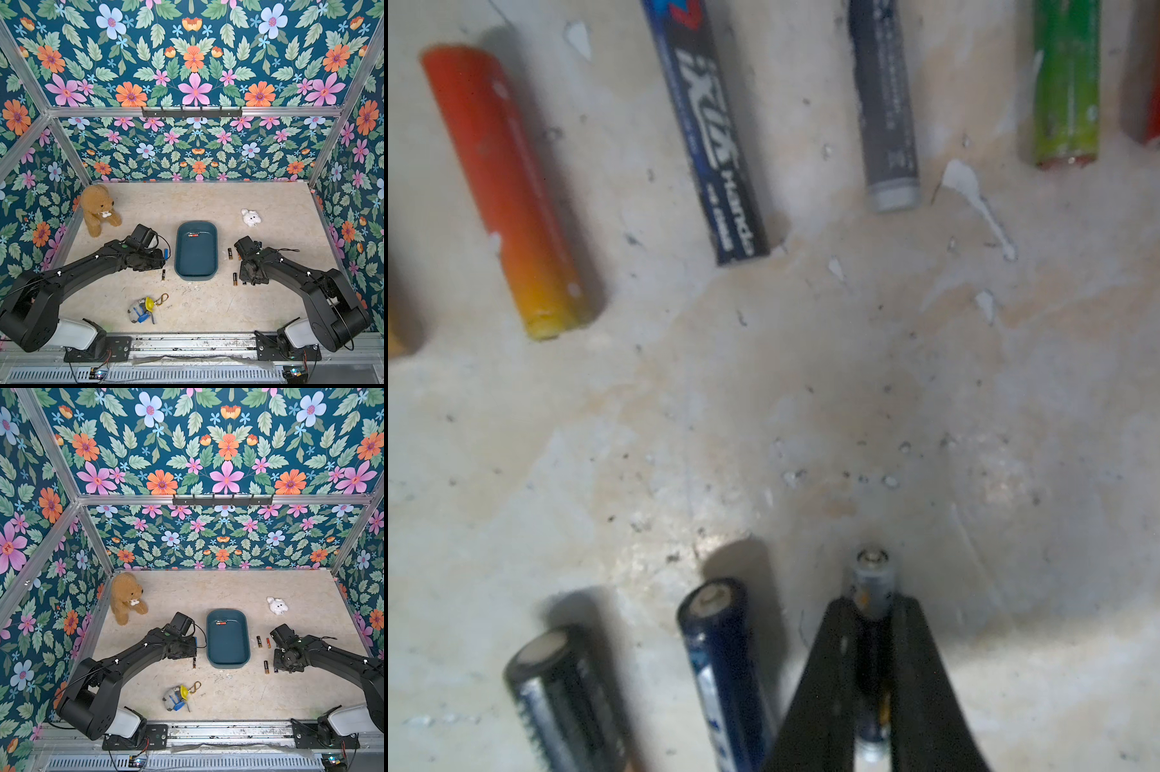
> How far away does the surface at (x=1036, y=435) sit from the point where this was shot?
The depth is 3.2 inches.
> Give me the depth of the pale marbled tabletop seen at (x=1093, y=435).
I'd estimate 3.1 inches.
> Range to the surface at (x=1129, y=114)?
Looks like 2.6 inches.
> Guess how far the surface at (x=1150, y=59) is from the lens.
About 2.5 inches from the camera.
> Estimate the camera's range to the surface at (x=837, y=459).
It's about 3.5 inches away.
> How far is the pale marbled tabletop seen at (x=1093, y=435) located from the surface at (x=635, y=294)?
Roughly 3.7 inches.
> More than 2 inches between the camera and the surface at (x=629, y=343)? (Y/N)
Y
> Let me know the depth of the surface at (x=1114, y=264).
The camera is 2.8 inches from the surface at (x=1114, y=264).
